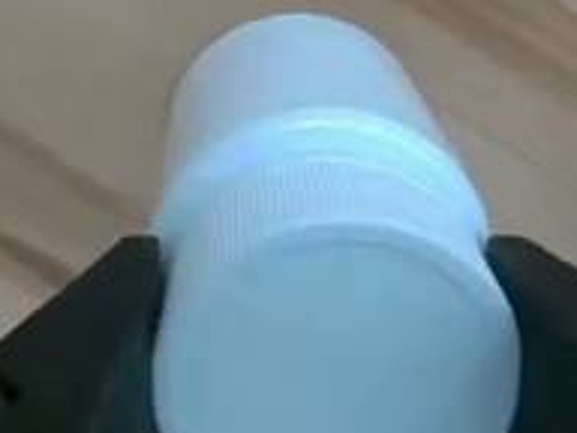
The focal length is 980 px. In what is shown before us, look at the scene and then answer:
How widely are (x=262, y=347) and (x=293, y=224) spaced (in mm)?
12

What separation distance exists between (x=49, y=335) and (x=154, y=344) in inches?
0.55

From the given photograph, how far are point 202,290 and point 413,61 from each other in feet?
0.273

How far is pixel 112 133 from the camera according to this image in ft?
0.539

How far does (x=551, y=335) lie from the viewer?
8.7 cm

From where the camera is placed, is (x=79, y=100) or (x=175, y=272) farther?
(x=79, y=100)

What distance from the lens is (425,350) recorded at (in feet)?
0.305

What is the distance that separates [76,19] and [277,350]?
3.37 inches

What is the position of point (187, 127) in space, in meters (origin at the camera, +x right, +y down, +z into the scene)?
(-0.013, -0.011, 0.124)

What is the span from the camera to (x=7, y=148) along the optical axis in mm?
165

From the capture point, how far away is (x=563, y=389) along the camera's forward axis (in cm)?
8.6

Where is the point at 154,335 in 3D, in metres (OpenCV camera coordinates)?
(-0.013, 0.011, 0.093)

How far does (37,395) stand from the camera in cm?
7.1

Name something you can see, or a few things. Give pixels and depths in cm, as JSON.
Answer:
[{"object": "bottle", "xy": [320, 296], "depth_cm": 9.0}]

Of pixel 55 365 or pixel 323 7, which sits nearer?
pixel 55 365

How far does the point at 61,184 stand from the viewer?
168mm

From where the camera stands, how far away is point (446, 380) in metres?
0.094
